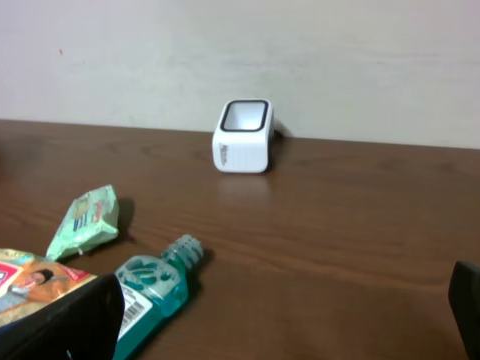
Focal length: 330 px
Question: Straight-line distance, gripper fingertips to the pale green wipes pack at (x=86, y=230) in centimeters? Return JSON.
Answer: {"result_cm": 34.5}

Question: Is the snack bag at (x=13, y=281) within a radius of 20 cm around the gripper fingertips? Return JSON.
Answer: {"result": false}

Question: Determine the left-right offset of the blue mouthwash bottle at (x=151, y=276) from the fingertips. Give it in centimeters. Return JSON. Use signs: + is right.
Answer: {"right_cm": -11.2}

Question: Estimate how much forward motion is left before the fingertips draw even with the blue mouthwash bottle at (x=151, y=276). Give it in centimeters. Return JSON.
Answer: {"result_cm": 14.9}

